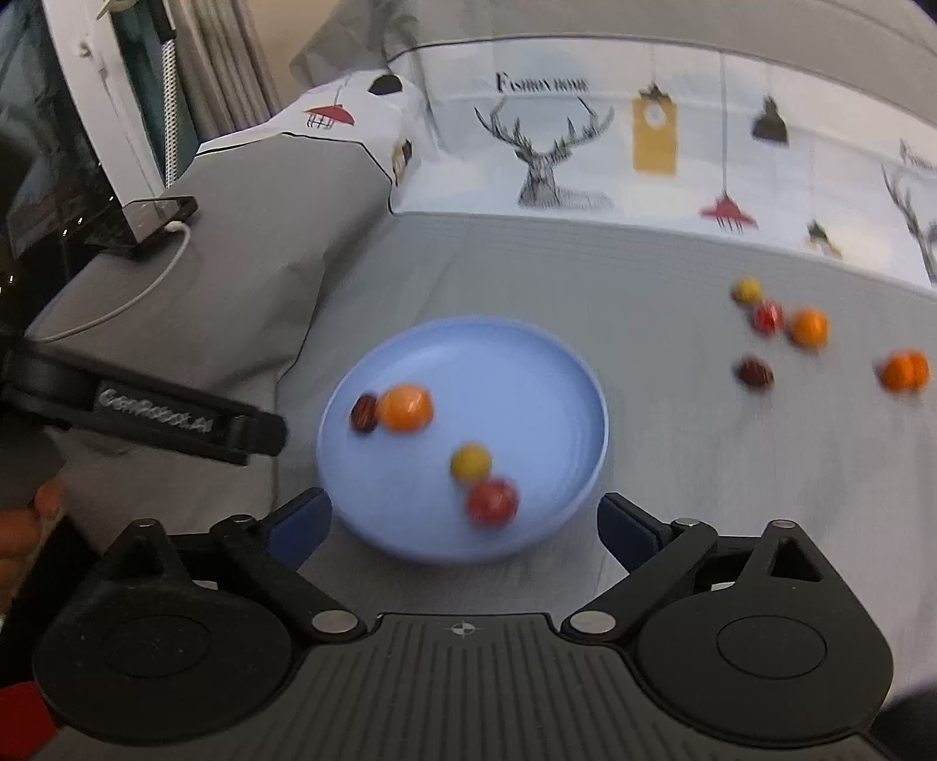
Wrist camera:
Depth estimate for the phone located at (125,230), please. (in cm)
29.0
Grasp planning: width of the red fruit located at (492,500) (cm)?
3.1
What would you say the width of the blue plate located at (505,387) is (cm)?
19.6
